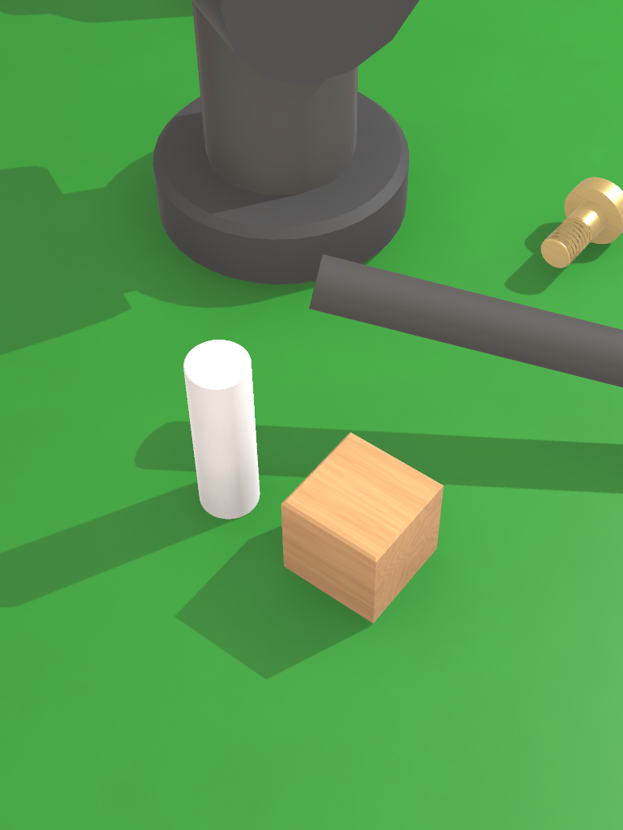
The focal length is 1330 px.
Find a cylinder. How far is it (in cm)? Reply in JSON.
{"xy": [223, 427], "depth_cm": 48.1}
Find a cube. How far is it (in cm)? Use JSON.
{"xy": [361, 526], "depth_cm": 47.0}
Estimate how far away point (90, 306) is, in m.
0.602
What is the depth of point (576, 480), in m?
0.535
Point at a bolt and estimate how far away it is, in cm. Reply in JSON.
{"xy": [586, 221], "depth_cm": 60.3}
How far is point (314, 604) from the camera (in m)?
0.499
